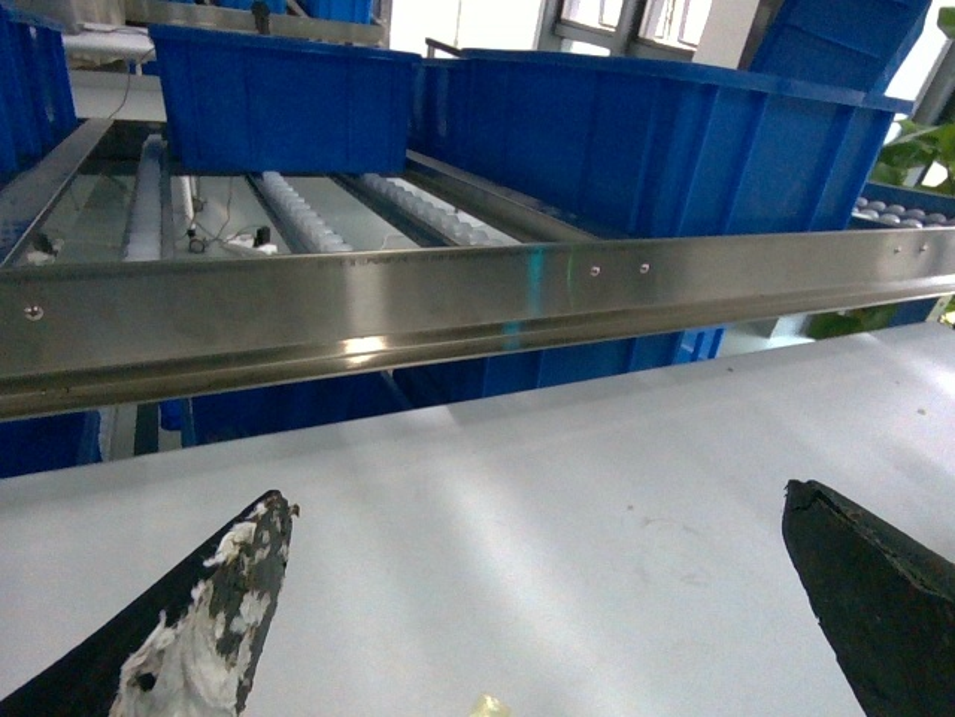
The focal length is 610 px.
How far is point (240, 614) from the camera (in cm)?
8.2
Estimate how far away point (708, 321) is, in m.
0.641
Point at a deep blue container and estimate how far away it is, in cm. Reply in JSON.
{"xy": [648, 148], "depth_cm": 57.3}
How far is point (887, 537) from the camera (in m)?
0.082
